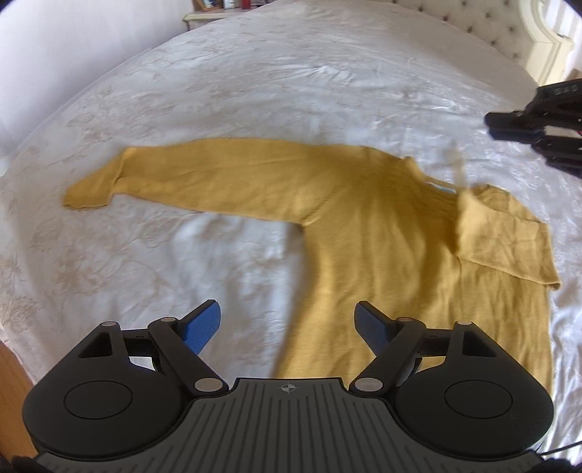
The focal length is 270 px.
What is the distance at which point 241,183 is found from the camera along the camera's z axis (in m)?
0.333

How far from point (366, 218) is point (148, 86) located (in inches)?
20.74

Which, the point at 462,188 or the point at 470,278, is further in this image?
the point at 462,188

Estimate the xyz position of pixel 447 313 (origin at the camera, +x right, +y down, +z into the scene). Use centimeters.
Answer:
(17.6, 7.8, 25.4)

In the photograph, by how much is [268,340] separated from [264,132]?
0.969 ft

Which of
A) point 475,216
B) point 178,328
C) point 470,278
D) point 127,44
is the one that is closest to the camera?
point 178,328

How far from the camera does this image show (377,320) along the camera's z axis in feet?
0.370

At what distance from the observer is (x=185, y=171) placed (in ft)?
1.113

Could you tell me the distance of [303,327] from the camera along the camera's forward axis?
0.795 feet

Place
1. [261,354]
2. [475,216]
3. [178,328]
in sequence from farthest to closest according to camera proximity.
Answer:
[475,216], [261,354], [178,328]

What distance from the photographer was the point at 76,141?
1.157ft

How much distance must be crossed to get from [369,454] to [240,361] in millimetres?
206

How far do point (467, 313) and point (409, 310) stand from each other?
0.079m

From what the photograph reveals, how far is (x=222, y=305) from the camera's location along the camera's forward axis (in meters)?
0.256

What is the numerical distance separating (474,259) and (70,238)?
0.511 metres

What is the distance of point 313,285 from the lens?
10.51 inches

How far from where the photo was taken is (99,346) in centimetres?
7.5

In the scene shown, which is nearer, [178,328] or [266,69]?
[178,328]

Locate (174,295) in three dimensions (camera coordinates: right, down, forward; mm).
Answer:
(-116, 54, 257)

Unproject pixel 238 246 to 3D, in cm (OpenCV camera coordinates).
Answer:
(-5.3, 0.4, 29.0)

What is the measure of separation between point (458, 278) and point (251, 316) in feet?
0.791

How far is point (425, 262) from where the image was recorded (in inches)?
11.28

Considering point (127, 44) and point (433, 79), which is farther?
point (127, 44)
